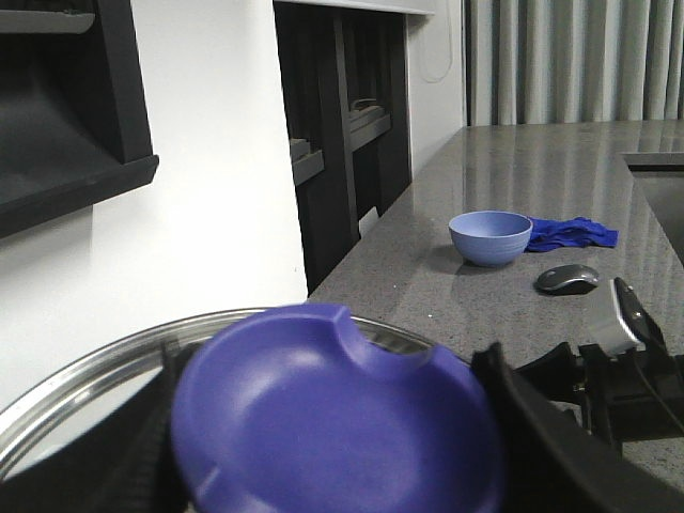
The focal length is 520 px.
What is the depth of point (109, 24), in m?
0.38
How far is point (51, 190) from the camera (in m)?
0.35
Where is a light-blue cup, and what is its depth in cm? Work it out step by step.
Pixel: (490, 237)
Edge pixels: (452, 238), (529, 238)
Span in the image = 529 - 452 = 77 px
Physical span ≈ 13.0 cm
Distance = focal length × physical span / span in the image = 520 × 13.0 / 77 = 87.8 cm
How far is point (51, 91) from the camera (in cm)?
39.9
